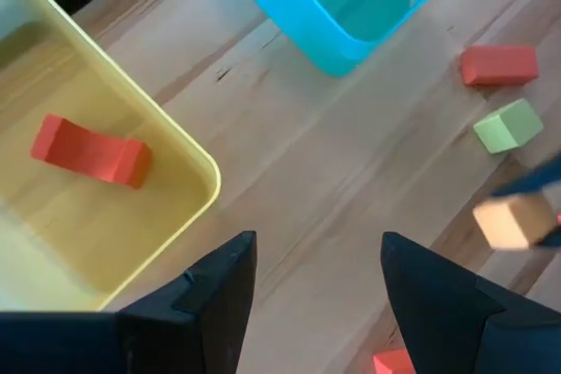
Prompt: In the picture, is the teal bin at pixel <337, 29> further left or further right than the orange cube at pixel <516, 219>?
Response: Left.

Prompt: When the orange cube at pixel <516, 219> is moved to the red block at pixel <110, 159>, does it go right or left in the photo?
Response: Left.

Prompt: In the photo, does the light green cube at pixel <512, 125> lie right or left of the teal bin at pixel <337, 29>?
Response: Right.

Prompt: Based on this camera view, which vertical direction (down or up) increases the gripper's clearance from the teal bin at pixel <337, 29>?
Response: Down.

Prompt: Tell me if the light green cube at pixel <512, 125> is up or down from the orange cube at pixel <516, 219> in this photo.
Response: Up.

Prompt: Direction in the image for moving the red block at pixel <110, 159> to the teal bin at pixel <337, 29>? Answer up or down.
Response: Up.

